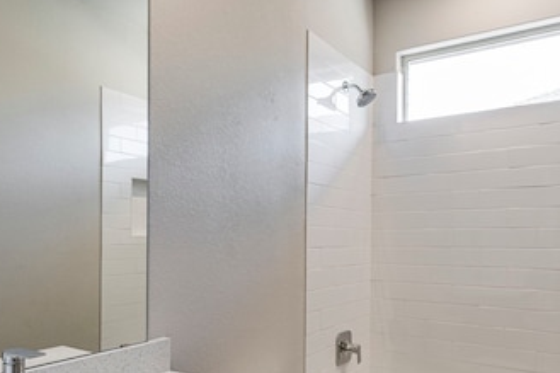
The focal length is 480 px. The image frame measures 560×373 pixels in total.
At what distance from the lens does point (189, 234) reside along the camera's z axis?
1.58m

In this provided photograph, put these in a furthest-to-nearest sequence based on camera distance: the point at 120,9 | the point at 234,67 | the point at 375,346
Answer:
1. the point at 375,346
2. the point at 234,67
3. the point at 120,9

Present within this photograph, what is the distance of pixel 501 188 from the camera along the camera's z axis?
239cm

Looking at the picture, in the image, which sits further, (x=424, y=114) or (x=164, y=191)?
(x=424, y=114)

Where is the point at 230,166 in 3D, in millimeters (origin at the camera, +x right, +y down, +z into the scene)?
(-177, -66, 1776)

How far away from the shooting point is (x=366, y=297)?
106 inches

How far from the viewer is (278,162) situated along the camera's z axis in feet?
6.67

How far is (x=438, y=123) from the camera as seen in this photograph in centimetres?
261

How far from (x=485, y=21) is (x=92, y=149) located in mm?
2116

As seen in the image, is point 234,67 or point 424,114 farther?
point 424,114

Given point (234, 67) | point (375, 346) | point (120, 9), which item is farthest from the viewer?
point (375, 346)

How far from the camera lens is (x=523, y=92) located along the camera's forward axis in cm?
245

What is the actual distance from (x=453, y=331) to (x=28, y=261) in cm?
208

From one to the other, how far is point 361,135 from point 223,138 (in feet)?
3.84

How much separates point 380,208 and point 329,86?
2.57 feet

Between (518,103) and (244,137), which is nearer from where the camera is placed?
(244,137)

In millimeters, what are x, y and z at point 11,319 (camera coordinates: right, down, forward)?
(-639, 321, 1135)

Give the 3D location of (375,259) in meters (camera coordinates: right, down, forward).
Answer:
(0.57, 0.44, 2.75)

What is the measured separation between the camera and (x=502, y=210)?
2.37 meters

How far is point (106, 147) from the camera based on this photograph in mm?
1404

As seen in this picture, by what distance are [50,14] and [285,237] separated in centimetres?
116

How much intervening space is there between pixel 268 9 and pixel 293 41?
203mm

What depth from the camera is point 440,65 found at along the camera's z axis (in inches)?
108
